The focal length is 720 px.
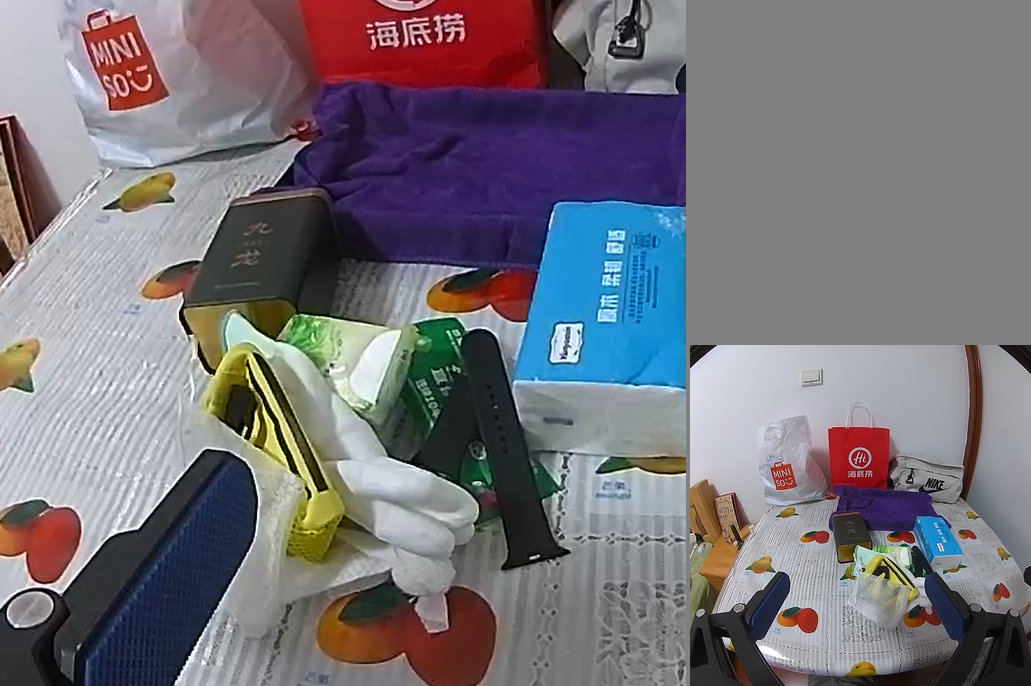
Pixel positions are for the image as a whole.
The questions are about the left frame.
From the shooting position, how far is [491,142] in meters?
0.61

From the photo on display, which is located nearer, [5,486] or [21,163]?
[5,486]

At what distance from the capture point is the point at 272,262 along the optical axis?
448 millimetres

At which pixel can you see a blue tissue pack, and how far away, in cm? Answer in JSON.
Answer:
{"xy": [617, 321], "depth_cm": 34.0}

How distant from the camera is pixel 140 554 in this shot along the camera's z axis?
90 mm

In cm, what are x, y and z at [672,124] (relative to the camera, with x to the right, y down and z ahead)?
(27.2, -18.3, 53.4)

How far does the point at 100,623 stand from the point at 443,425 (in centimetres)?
30.4

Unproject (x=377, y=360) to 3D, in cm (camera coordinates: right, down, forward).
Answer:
(1.8, 0.9, 37.0)

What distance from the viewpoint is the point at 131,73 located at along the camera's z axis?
0.65 metres

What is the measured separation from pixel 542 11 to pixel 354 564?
544mm

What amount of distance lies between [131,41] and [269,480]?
478mm

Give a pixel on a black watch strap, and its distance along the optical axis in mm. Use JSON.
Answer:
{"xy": [506, 450], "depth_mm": 353}

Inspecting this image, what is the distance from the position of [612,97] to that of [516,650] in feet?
1.57

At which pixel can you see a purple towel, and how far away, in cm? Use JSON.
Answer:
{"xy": [516, 167], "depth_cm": 56.9}

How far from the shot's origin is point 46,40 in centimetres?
88.3

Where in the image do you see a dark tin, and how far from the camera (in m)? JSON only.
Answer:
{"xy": [260, 257], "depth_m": 0.453}

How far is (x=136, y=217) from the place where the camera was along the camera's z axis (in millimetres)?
674

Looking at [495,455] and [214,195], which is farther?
[214,195]

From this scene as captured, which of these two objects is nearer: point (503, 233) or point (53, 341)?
point (503, 233)

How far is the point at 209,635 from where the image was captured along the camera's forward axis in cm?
34.0

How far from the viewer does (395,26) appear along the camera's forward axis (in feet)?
2.07

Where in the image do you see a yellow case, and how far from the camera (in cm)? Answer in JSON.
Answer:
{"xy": [274, 426], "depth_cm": 34.0}
